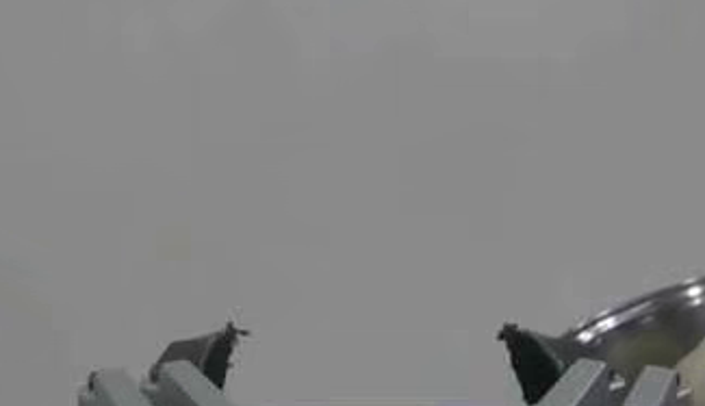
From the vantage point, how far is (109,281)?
0.68m

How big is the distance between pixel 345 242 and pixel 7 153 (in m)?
0.33

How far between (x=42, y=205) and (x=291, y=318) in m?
0.26

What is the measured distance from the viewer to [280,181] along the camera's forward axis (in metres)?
0.68

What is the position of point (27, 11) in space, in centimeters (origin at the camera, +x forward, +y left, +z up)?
(65.6, 30.7, 18.0)

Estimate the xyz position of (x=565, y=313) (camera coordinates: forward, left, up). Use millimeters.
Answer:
(711, -208, -108)

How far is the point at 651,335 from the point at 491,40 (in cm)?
31.8

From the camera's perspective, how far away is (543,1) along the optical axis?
69.6 cm

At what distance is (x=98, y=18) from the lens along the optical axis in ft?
2.17

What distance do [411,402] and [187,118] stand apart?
1.145 feet

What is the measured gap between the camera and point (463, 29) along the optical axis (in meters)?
0.69

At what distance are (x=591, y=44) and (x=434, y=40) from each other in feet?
0.51

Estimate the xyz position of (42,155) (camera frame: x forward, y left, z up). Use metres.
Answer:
(0.664, 0.294, 0.045)

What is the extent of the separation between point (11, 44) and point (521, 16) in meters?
0.49

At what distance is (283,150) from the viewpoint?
68.3 centimetres

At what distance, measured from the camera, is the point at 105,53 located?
664mm

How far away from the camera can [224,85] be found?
0.68 metres

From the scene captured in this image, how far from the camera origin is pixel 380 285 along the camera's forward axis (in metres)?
0.70
